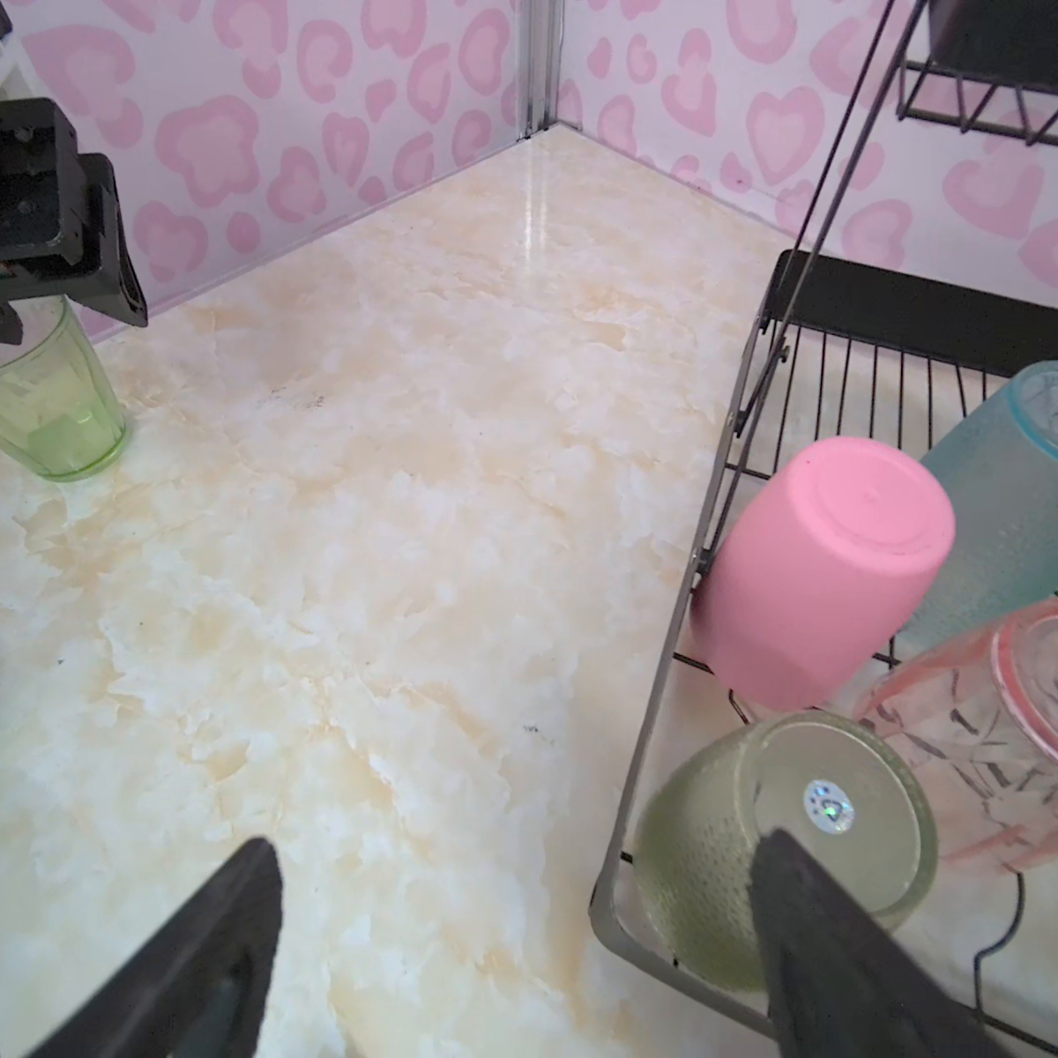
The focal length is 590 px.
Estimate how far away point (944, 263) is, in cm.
49.8
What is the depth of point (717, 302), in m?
0.489
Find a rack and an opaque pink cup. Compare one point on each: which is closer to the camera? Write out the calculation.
Rack: at (876, 354), depth ~ 43.1 cm
Opaque pink cup: at (835, 548), depth ~ 20.5 cm
Compare the depths: 20.5 < 43.1
Closer to the camera: opaque pink cup
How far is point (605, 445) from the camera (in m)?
0.403
